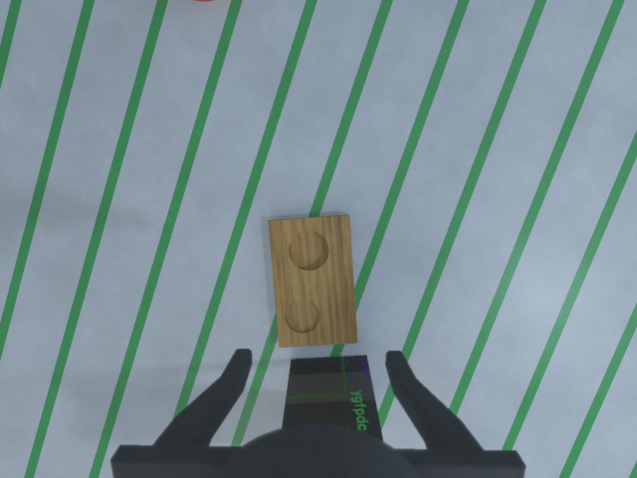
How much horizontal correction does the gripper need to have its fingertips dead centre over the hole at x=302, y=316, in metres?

0.034

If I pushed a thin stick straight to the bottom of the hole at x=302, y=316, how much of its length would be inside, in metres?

0.004

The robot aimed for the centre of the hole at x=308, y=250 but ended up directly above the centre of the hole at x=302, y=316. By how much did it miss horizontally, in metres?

0.058

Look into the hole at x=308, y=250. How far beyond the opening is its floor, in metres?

0.008

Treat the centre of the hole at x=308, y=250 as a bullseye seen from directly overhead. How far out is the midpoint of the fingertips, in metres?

0.032

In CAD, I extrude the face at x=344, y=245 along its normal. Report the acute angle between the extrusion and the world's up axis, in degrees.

0

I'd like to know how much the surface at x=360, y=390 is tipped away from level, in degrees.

78

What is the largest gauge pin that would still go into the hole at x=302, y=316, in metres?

0.031

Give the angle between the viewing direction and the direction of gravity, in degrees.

6

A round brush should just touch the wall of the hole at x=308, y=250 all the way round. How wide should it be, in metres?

0.035

